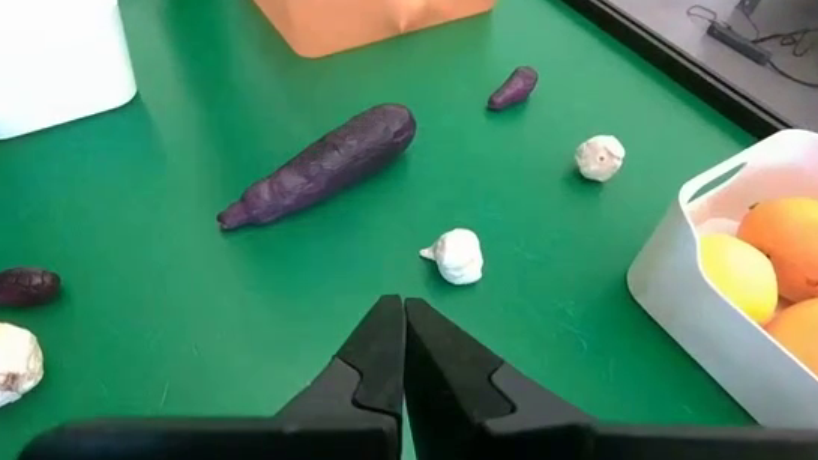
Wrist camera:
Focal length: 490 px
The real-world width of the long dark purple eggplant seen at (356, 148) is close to 3.5 centimeters.
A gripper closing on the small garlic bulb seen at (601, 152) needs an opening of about 3.5 centimeters.
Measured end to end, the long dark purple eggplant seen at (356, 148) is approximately 15.7 centimeters.
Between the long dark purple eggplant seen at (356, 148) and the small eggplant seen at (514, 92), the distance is 16.7 centimeters.
